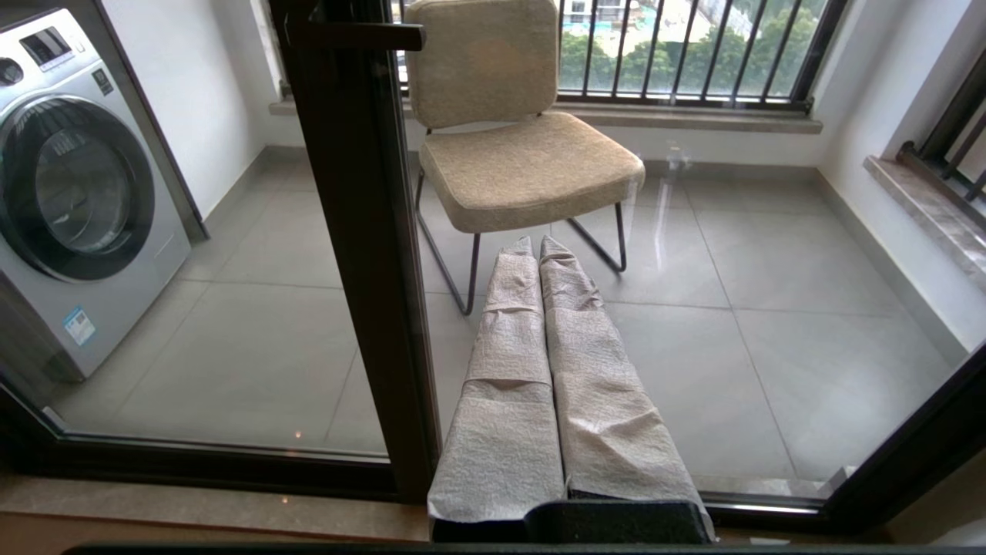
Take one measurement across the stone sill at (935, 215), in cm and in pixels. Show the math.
True size ≈ 12.6 cm
Opposite edges: (922, 229), (951, 201)
Size in pixels = √((951 − 922)² + (229 − 201)²) = 40 px
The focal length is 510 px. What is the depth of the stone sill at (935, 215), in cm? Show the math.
Distance = focal length × true size ÷ size in pixels = 510 × 12.6 ÷ 40 = 160.7 cm
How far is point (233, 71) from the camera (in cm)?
185.5
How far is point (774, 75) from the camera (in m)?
2.001
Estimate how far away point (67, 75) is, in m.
1.187
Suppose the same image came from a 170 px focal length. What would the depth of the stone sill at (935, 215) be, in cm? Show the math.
Distance = focal length × true size ÷ size in pixels = 170 × 12.6 ÷ 40 = 53.5 cm
